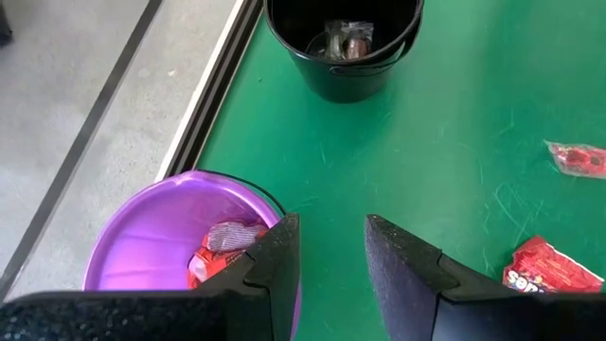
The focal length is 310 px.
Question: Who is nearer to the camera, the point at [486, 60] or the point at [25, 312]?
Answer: the point at [25, 312]

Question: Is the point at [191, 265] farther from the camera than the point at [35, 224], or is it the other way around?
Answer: the point at [35, 224]

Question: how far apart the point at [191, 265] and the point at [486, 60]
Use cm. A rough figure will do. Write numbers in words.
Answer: forty-one centimetres

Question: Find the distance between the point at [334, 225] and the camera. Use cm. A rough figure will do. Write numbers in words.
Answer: thirty-four centimetres

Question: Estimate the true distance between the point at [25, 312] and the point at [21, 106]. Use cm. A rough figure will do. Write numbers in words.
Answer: two hundred seven centimetres

